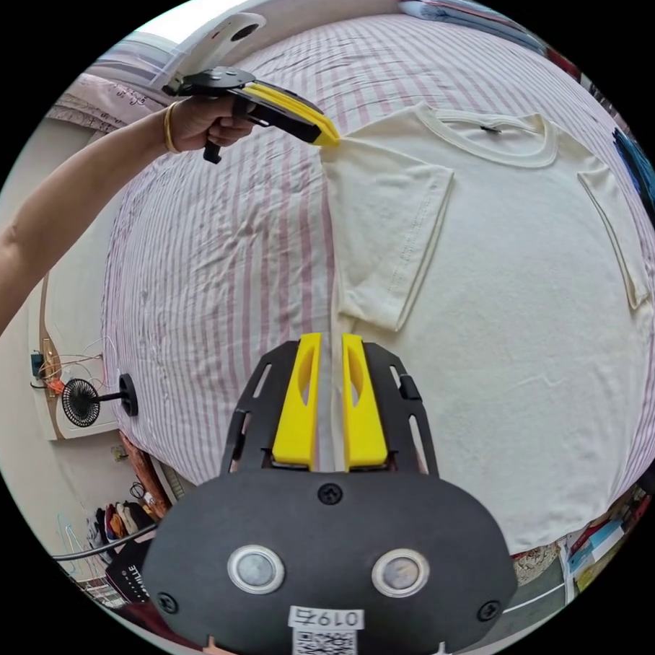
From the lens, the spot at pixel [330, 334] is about 26.3 centimeters away.
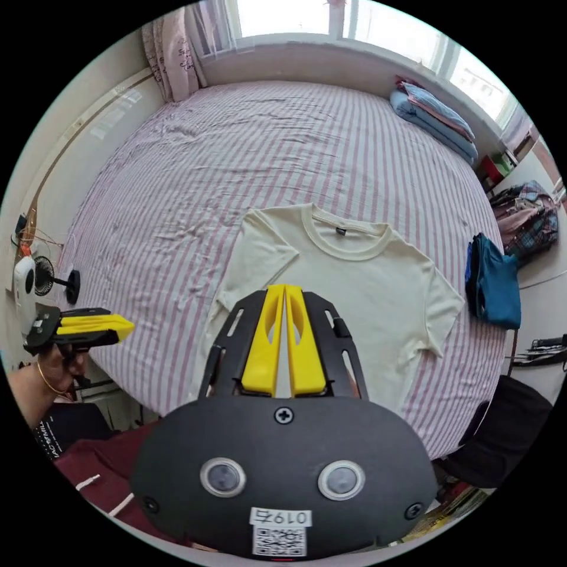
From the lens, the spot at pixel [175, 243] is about 47.6 centimeters away.
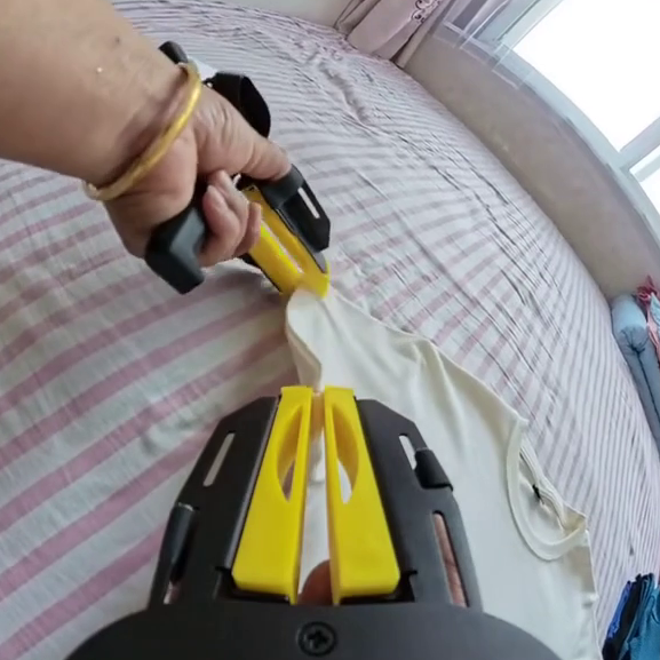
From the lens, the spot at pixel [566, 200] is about 142.8 centimeters away.
